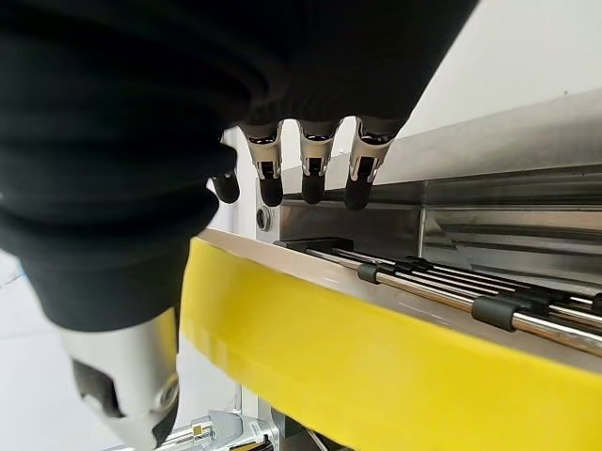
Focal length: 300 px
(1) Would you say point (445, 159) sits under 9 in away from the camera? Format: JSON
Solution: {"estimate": true}
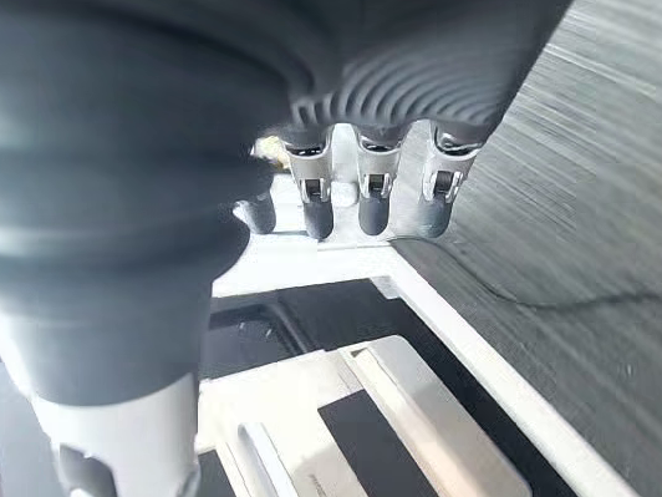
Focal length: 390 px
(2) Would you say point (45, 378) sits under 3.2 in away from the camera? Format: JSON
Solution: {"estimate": true}
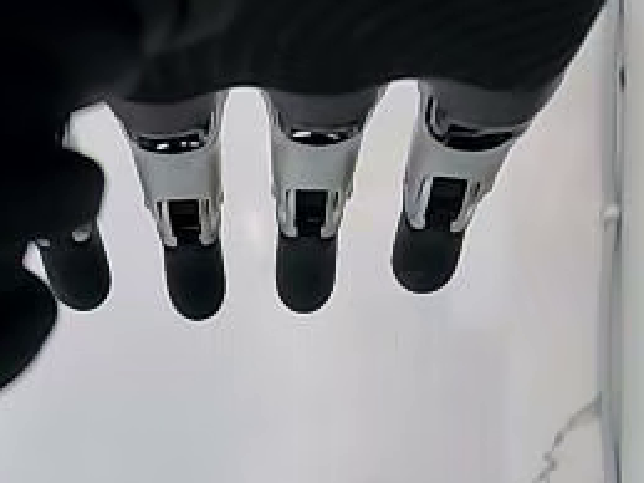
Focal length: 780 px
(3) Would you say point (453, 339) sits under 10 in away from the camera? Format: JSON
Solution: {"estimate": false}
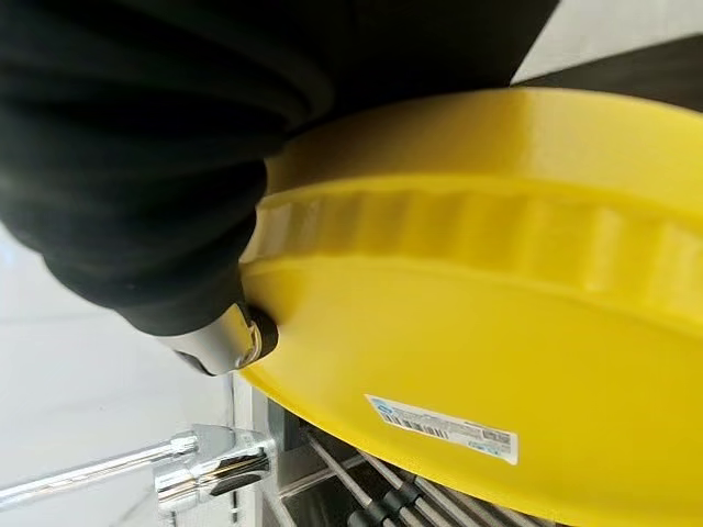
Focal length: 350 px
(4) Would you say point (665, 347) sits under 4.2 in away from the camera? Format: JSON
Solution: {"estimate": true}
